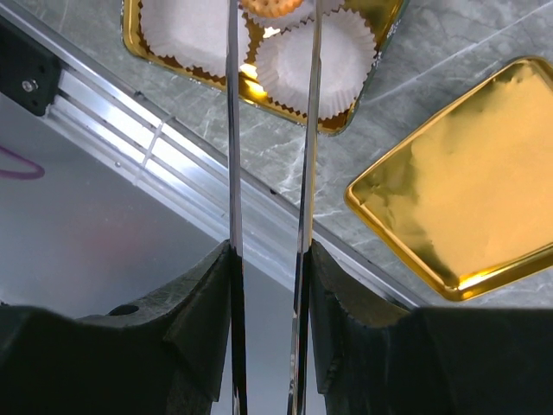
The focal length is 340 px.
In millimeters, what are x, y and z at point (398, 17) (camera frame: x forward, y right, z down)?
(198, 68, -111)

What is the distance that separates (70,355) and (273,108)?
233 millimetres

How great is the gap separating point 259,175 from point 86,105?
185mm

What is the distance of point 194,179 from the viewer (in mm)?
352

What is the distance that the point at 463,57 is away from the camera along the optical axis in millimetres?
241

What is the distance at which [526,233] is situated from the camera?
30.2cm

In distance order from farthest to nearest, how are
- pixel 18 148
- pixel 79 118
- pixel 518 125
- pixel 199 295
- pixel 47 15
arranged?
pixel 18 148
pixel 79 118
pixel 47 15
pixel 518 125
pixel 199 295

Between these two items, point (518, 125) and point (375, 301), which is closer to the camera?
point (375, 301)

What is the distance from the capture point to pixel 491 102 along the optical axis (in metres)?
0.25

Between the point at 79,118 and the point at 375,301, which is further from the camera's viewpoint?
the point at 79,118

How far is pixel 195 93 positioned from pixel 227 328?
236mm

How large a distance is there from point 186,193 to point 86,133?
0.388 ft

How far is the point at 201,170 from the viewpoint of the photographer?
0.34 m

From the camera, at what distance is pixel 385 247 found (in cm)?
34.6

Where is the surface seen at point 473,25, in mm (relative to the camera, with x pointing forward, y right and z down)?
(229, 130, -123)

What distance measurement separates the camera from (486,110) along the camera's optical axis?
0.25 m

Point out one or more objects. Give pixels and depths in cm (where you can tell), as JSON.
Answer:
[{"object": "aluminium rail", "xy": [174, 151], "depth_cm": 33.9}, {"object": "tan cookie", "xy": [275, 6]}]

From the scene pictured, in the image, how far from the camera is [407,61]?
25.0cm
